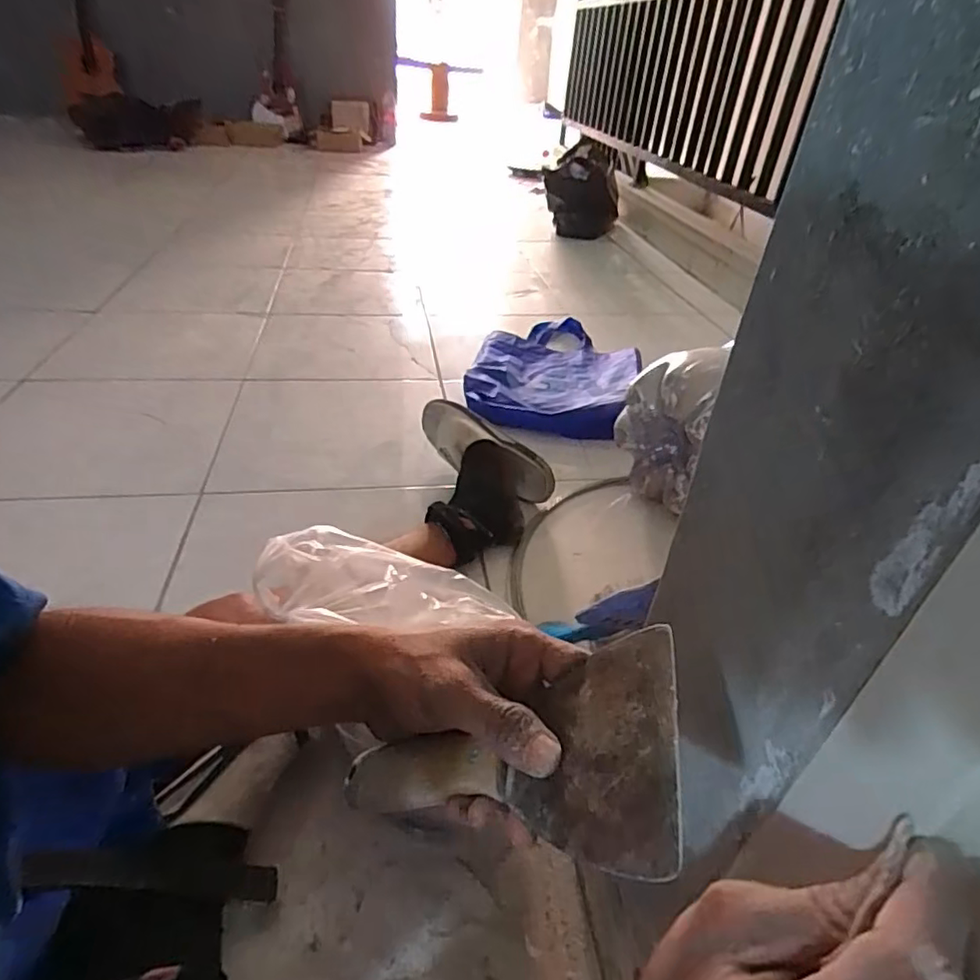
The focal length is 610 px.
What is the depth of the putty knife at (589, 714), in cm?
26.3
